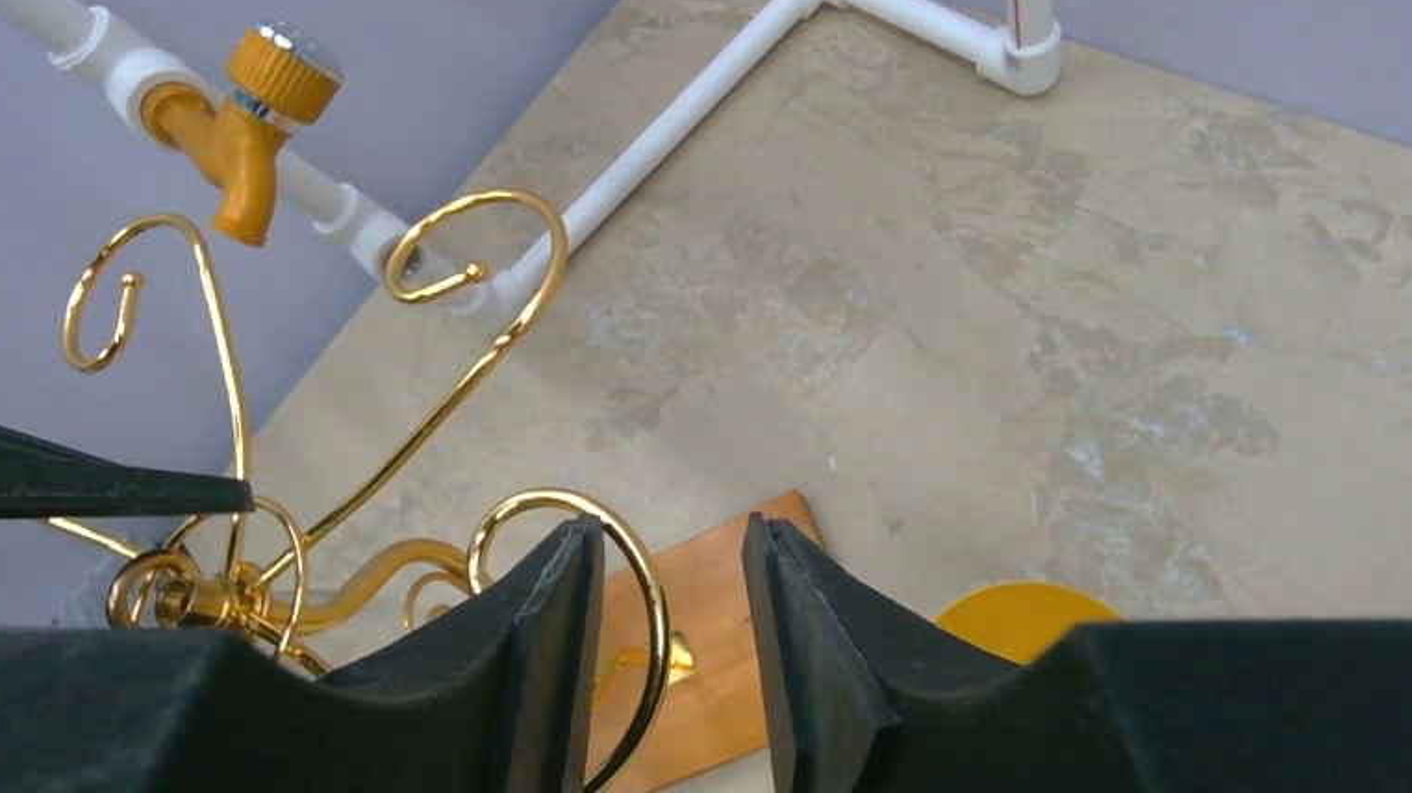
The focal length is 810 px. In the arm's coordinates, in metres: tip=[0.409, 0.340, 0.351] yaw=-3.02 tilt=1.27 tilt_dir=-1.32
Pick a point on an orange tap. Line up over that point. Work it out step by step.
Orange tap: at (284, 71)
Spot straight below the gripper: (914, 648)
Offset right in the picture ≈ -0.176 m
Offset up in the picture ≈ 0.191 m
Picture right, in the arm's axes = (cos(yaw), sin(yaw)) = (cos(-3.02), sin(-3.02)) = (-0.993, -0.121)
Picture up, in the arm's axes = (-sin(yaw), cos(yaw)) = (0.121, -0.993)
Move = offset right × picture right + offset up × picture up = -0.176 × (-0.993, -0.121) + 0.191 × (0.121, -0.993) = (0.198, -0.168) m
Target = tip + move = (0.409, 0.340) + (0.198, -0.168) = (0.607, 0.172) m
Distance to move = √(0.198² + (-0.168)²) = 0.260 m
Lined up to begin with (within 0.02 m)? 0.260 ≥ 0.02, so no
